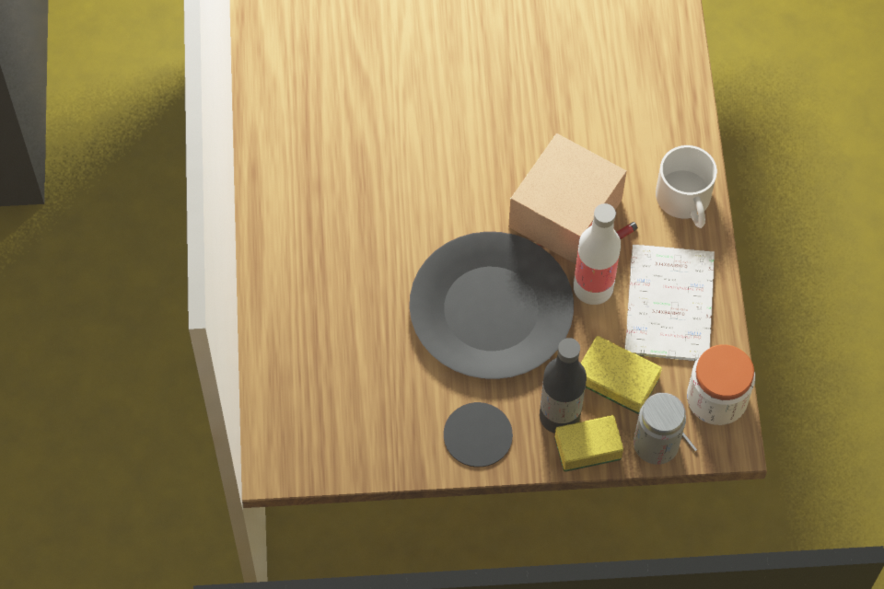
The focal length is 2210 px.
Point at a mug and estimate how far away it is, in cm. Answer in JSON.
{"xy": [686, 183], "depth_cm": 338.6}
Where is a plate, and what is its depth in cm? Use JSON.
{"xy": [491, 305], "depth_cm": 329.0}
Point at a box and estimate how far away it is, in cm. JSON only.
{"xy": [564, 196], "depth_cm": 327.4}
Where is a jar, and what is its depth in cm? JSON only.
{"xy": [721, 385], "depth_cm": 313.0}
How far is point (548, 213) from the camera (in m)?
3.262
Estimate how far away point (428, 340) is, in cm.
324.9
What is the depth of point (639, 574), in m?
2.501
